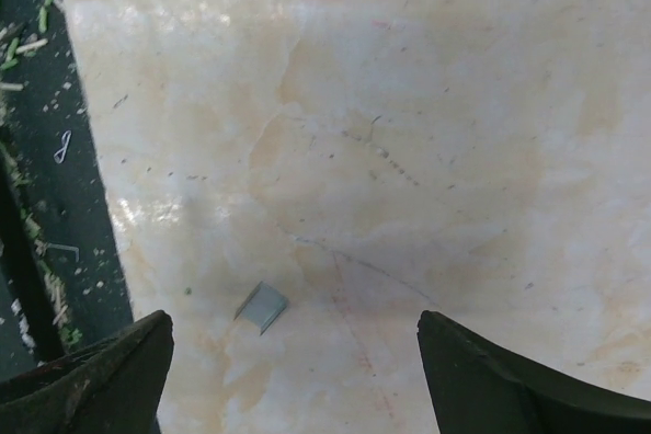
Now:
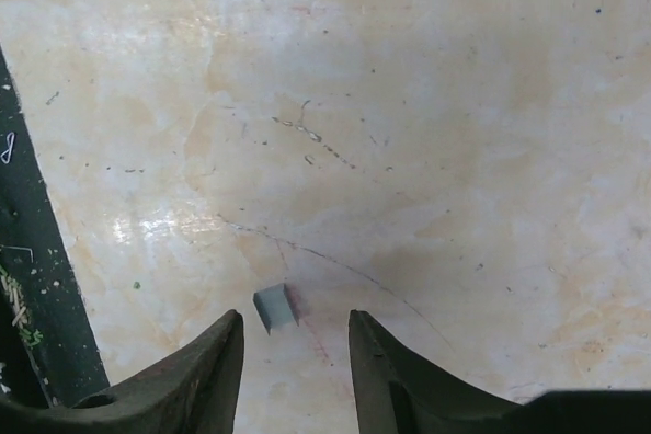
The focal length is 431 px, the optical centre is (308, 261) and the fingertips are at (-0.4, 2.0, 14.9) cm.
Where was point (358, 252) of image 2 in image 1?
[413, 267]
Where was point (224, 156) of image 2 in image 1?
[289, 167]
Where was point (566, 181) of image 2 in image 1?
[622, 206]
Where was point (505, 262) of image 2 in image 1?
[554, 282]
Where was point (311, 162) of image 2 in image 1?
[376, 177]
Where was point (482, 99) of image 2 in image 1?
[550, 123]
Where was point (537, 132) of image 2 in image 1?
[600, 157]
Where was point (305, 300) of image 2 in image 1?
[354, 312]
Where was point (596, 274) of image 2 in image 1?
[641, 297]
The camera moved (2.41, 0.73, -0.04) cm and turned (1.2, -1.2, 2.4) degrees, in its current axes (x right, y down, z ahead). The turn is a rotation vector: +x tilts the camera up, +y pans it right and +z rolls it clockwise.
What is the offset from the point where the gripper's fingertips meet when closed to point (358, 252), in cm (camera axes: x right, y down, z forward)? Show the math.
Same point in image 1: (413, 267)
Lens distortion: small
With the camera's turn undone = (413, 267) rotated by (-1.2, 1.2, -2.4) degrees = (423, 271)
Parallax in x = 423 − 358 = 65 px
Pixels from centre = 423 − 308 = 115 px
Depth = (focal length × move right − pixels from centre × move ahead) / parallax = (431 × 2.41 − 115 × (-0.04)) / 65 = (1038.71 − (-4.6)) / 65 = 1043.31 / 65 = 16.1 cm
Right of the camera = (x − centre x) × depth / focal length = (358 − 308) × 16.1 / 431 = 1.9 cm
Down from the camera = (y − centre y) × depth / focal length = (252 − 261) × 16.1 / 431 = -0.3 cm
From the fingertips = (right, down, depth) − fingertips = (1.9, -0.3, 16.1) − (-0.4, 2.0, 14.9) = (2.3, -2.3, 1.2) cm
If I closed now, would that point be between the fingertips? no
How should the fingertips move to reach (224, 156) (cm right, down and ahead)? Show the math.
Same point in image 1: (289, 167)
Lens distortion: small
With the camera's turn undone = (289, 167) rotated by (-1.2, 1.2, -2.4) degrees = (294, 177)
Parallax in x = 294 − 224 = 70 px
Pixels from centre = 294 − 308 = -14 px
Depth = (focal length × move right − pixels from centre × move ahead) / parallax = (431 × 2.41 − (-14) × (-0.04)) / 70 = (1038.71 − 0.56) / 70 = 1038.15 / 70 = 14.8 cm
Right of the camera = (x − centre x) × depth / focal length = (224 − 308) × 14.8 / 431 = -2.9 cm
Down from the camera = (y − centre y) × depth / focal length = (156 − 261) × 14.8 / 431 = -3.6 cm
From the fingertips = (right, down, depth) − fingertips = (-2.9, -3.6, 14.8) − (-0.4, 2.0, 14.9) = (-2.5, -5.6, -0.1) cm
If I closed now, would that point be between the fingertips? no
